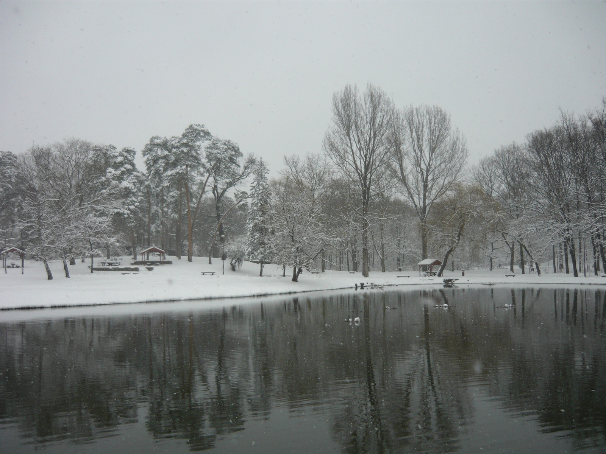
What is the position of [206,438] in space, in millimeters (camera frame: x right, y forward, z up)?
(-1489, 6387, -3274)

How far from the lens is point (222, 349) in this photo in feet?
40.5

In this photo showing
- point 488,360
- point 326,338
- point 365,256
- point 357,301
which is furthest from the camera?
point 365,256

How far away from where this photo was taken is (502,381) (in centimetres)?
905

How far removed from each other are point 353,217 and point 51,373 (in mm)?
39803

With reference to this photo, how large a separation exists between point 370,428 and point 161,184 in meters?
55.2

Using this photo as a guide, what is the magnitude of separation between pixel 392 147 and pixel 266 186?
587 inches

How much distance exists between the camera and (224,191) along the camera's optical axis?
178 ft

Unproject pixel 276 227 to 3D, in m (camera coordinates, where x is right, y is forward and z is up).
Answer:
(-2.56, 39.69, -0.09)

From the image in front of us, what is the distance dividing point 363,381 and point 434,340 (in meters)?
5.13

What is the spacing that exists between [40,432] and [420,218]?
1905 inches

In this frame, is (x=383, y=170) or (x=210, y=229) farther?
(x=210, y=229)

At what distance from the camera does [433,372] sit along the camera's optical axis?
31.7 ft

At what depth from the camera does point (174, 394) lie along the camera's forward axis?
8375 millimetres

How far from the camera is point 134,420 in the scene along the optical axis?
23.4 ft

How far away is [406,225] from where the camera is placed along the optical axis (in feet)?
195

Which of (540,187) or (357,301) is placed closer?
(357,301)

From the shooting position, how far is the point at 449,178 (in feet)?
165

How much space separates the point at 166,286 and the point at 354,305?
1506 centimetres

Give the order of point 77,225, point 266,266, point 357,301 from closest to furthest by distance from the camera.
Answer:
1. point 357,301
2. point 77,225
3. point 266,266

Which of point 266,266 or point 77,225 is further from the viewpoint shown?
point 266,266

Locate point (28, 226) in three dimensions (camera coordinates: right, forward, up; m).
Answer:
(-24.88, 37.53, 0.05)

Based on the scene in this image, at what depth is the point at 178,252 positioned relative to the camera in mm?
54750
